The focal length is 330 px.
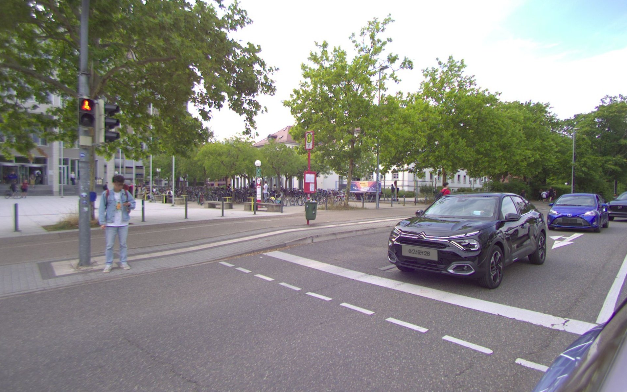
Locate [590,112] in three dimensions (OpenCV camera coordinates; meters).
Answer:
(43.25, -12.49, 51.35)

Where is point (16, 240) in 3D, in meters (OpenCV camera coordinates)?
(-7.72, 1.11, 8.40)

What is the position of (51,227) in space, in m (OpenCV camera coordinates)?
(-9.03, 1.05, 11.16)

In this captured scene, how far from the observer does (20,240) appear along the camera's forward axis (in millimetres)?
8427

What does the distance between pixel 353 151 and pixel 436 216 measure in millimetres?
13971

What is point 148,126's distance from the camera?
14.7 metres

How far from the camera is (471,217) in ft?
18.7

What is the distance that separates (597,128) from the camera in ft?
161

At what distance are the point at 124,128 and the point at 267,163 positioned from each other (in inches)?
602

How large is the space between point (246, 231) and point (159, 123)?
6953 millimetres

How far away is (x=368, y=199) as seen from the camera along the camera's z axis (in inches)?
1201

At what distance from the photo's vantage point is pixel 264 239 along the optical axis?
29.5 ft

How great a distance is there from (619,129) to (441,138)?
152ft

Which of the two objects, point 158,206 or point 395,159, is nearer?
point 158,206

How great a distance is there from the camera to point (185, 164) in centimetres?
3188

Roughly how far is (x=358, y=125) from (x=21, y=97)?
576 inches

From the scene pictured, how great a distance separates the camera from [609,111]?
47.4 m

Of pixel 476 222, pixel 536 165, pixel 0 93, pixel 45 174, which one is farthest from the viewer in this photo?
pixel 45 174

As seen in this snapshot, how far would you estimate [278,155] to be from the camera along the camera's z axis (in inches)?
1320

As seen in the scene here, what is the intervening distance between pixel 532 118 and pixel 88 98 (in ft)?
136

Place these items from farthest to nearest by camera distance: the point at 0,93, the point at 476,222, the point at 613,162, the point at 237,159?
the point at 613,162 > the point at 237,159 > the point at 0,93 > the point at 476,222

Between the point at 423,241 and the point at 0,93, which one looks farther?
the point at 0,93

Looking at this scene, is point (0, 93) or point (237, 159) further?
point (237, 159)
